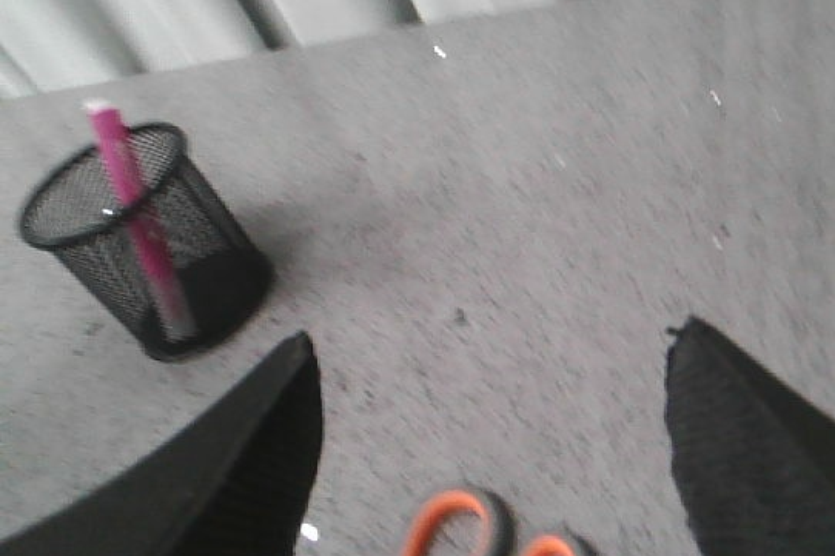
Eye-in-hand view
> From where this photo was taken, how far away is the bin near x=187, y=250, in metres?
approximately 0.402 m
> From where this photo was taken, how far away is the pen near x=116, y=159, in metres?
approximately 0.387 m
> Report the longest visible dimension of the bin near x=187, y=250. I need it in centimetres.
approximately 12.7 cm
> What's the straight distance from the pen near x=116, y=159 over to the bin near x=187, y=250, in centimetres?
approximately 5.8 cm
